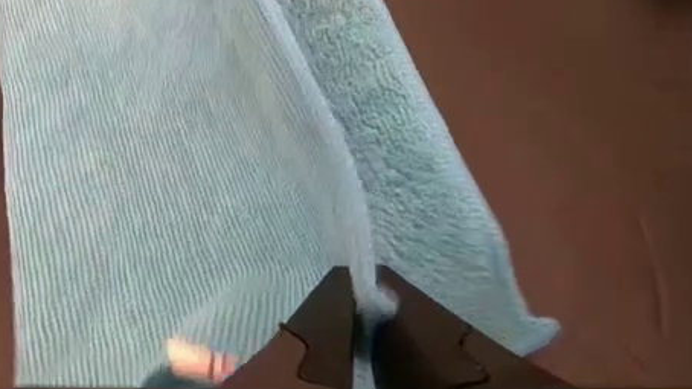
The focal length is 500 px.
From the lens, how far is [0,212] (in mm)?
178

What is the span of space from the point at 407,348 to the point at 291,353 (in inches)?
0.74

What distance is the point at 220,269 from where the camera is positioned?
0.153m

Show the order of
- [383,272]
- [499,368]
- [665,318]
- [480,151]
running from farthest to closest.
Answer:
[480,151], [665,318], [383,272], [499,368]

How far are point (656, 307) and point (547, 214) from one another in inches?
1.40

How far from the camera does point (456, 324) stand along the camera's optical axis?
7.7 centimetres

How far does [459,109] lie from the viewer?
0.167 m

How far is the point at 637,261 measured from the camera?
0.454ft

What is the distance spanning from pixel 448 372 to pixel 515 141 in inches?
4.42

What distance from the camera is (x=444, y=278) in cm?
14.3

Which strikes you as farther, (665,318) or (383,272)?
(665,318)

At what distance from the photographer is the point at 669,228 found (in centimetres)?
14.1

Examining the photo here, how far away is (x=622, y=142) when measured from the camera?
15.3cm

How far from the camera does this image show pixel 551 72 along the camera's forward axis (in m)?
0.167

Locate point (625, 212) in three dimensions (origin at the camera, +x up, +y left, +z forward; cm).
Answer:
(-0.5, -7.9, 14.4)

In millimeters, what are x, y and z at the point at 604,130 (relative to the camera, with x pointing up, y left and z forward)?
(19, -78, 156)

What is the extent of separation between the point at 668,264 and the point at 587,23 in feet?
0.277

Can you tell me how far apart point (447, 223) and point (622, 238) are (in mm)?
47

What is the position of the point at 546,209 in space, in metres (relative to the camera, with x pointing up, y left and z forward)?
(-0.005, -0.058, 0.149)

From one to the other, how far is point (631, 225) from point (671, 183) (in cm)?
1.7

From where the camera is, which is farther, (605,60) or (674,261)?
(605,60)

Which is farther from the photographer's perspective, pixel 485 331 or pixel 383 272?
pixel 485 331

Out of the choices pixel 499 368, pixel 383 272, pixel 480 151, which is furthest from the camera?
pixel 480 151
